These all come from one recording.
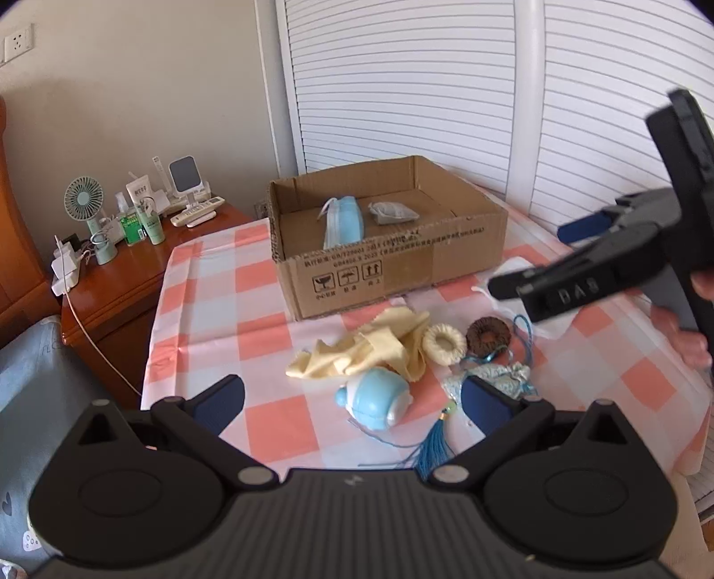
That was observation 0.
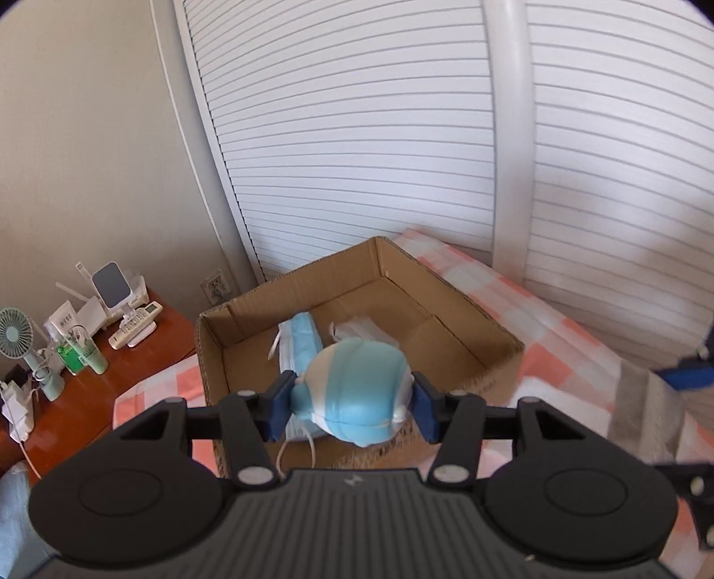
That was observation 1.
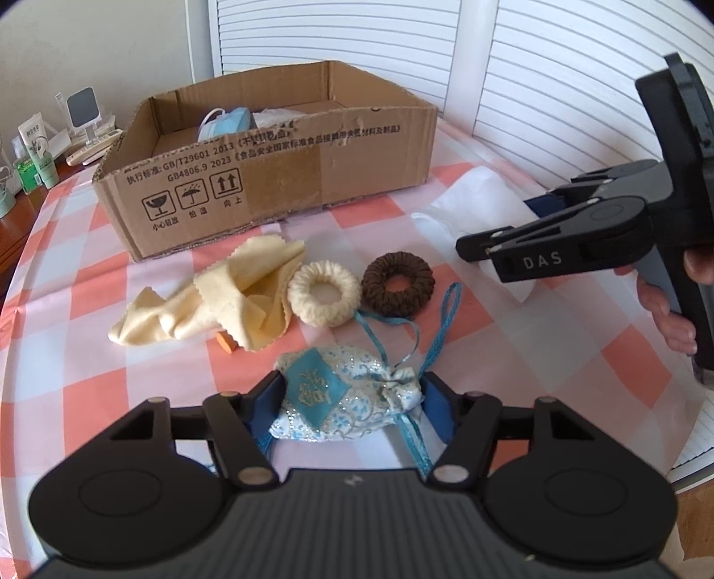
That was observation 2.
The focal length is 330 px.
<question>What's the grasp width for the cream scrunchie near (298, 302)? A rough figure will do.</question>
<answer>4 centimetres</answer>
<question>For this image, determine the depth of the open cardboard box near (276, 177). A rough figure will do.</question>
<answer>21 centimetres</answer>
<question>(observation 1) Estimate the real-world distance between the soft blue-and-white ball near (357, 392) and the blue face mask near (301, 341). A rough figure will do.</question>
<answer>24 centimetres</answer>
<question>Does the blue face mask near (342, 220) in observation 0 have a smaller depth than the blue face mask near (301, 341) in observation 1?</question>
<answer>No</answer>
